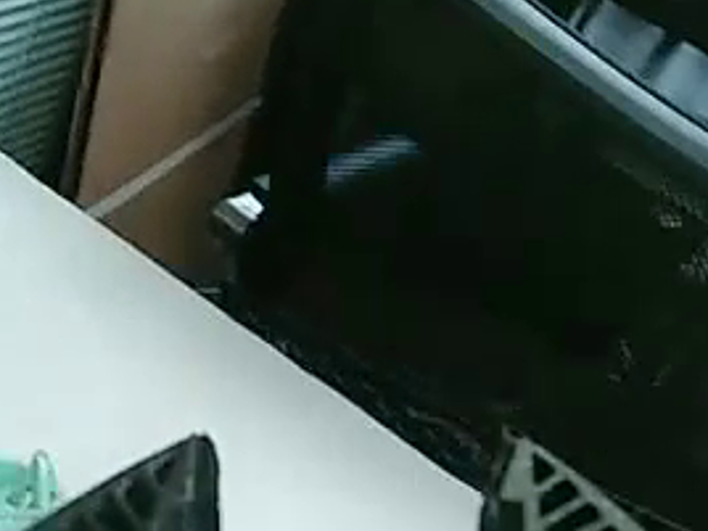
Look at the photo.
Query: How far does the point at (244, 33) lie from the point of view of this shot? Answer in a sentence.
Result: It's 58.4 inches away.
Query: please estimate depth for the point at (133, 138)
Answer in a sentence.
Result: Its depth is about 54.5 inches.
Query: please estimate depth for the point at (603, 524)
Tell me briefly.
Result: Roughly 4.6 inches from the viewpoint.
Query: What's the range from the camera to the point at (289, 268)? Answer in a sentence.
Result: The camera is 29.2 inches from the point at (289, 268).
